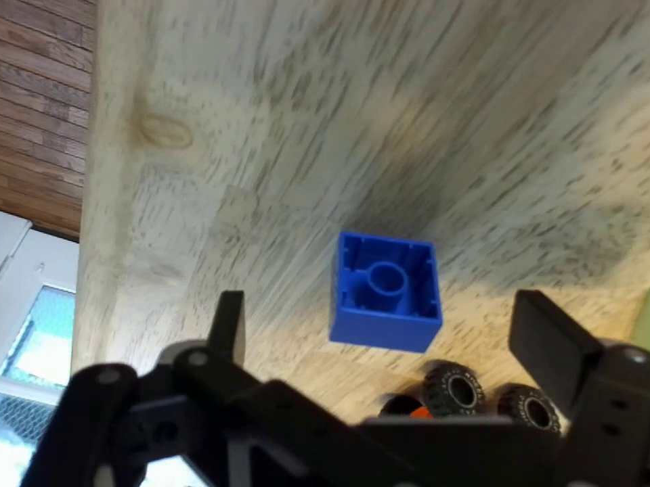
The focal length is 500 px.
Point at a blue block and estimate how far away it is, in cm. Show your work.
Pixel: (386, 331)
Edges: (381, 348), (396, 238)
Apparent size = √((396 - 381)² + (348 - 238)²) = 111 px
Physical size ≈ 3.5 cm
Depth = focal length × physical size / apparent size = 500 × 3.5 / 111 = 15.8 cm
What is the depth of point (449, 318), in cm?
19.9
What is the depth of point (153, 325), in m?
0.231
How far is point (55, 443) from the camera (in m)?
0.088
